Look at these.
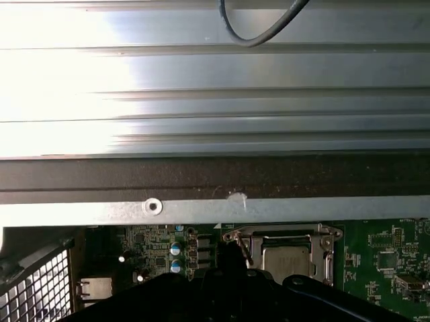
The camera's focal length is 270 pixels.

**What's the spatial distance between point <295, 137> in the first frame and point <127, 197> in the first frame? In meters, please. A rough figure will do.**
Approximately 0.22 m.

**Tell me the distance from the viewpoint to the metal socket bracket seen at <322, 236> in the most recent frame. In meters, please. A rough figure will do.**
Approximately 0.23 m.

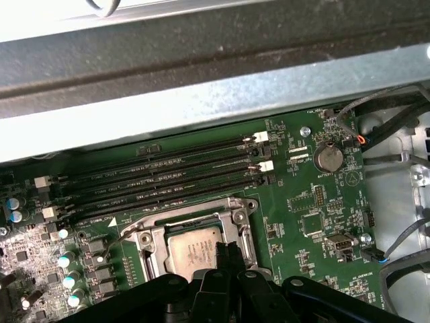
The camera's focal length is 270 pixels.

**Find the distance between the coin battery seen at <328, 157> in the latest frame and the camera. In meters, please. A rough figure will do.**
Approximately 0.21 m.

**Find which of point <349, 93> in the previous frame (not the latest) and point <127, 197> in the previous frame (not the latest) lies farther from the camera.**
Point <349, 93> in the previous frame (not the latest).

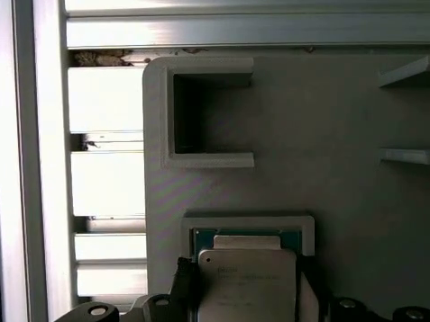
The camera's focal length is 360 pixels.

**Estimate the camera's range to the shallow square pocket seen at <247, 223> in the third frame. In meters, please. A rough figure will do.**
Approximately 0.16 m.

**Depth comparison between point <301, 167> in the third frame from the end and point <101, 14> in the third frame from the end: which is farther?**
Point <101, 14> in the third frame from the end.

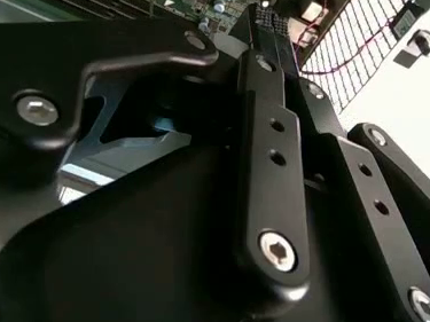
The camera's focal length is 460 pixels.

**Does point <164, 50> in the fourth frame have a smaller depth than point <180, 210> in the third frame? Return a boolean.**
True

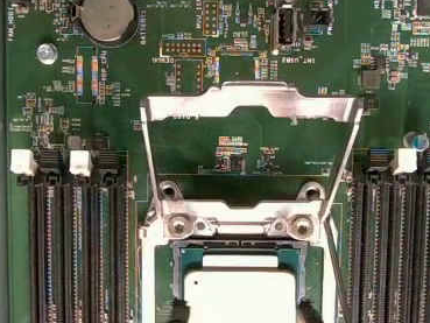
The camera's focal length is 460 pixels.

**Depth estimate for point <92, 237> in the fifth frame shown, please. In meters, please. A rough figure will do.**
Approximately 0.18 m.

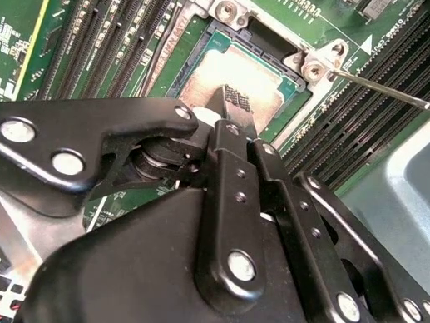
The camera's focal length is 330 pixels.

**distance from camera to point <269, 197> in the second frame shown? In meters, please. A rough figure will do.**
Approximately 0.21 m.

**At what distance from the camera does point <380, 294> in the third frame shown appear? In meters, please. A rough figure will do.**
Approximately 0.17 m.

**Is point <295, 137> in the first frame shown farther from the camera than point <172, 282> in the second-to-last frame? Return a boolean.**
True

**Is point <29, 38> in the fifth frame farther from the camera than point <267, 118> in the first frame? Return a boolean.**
False

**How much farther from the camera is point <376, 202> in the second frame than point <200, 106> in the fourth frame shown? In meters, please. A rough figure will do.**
0.12 m.

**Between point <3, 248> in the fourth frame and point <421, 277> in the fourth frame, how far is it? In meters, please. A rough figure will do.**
Approximately 0.07 m.

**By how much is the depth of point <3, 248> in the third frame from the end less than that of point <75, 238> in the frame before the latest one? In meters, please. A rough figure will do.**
0.12 m.

